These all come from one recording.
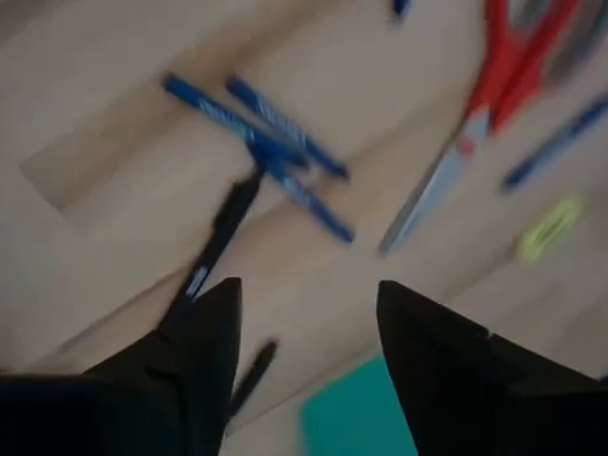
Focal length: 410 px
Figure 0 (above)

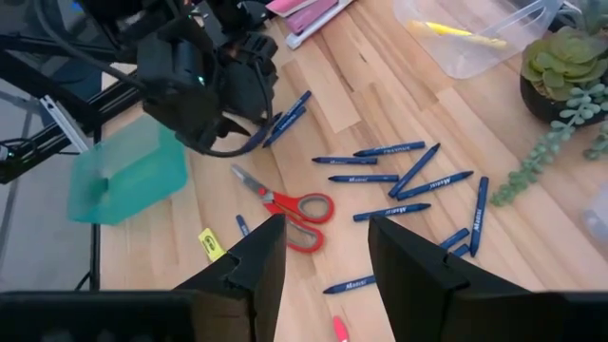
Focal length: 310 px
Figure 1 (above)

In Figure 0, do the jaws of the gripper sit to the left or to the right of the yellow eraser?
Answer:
left
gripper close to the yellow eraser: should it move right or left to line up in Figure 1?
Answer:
left
